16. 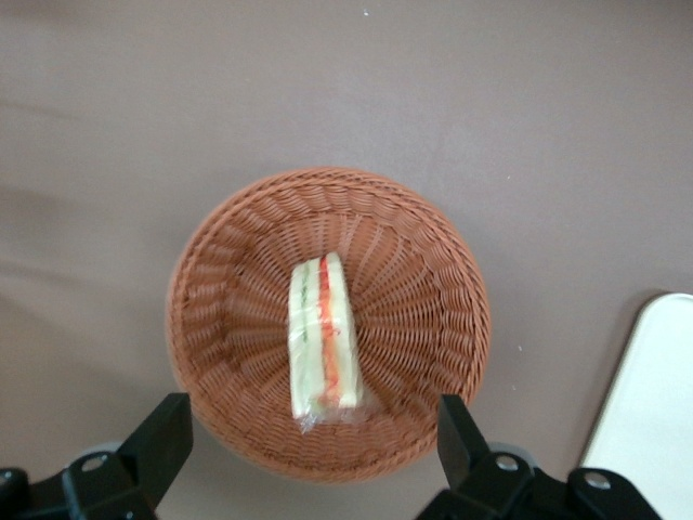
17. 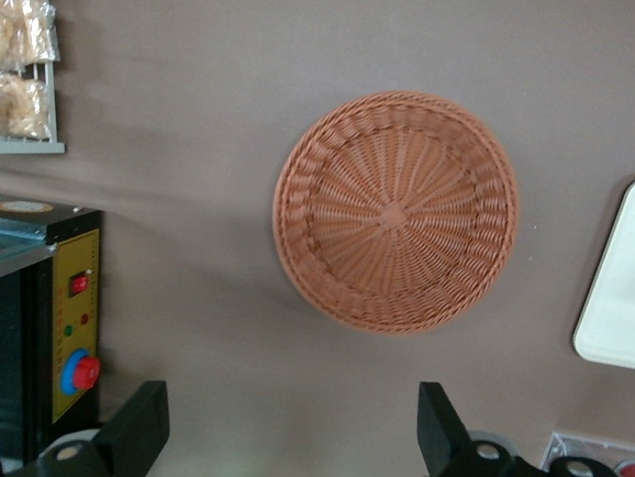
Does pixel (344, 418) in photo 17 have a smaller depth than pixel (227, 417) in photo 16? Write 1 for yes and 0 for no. 0
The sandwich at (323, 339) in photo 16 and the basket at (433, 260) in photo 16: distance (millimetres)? 131 mm
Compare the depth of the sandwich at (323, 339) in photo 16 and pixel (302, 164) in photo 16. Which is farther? pixel (302, 164) in photo 16
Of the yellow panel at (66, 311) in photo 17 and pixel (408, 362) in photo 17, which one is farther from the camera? pixel (408, 362) in photo 17
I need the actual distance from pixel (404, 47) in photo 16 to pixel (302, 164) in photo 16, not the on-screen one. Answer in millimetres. 143 mm
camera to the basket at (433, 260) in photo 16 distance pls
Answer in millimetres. 392 mm
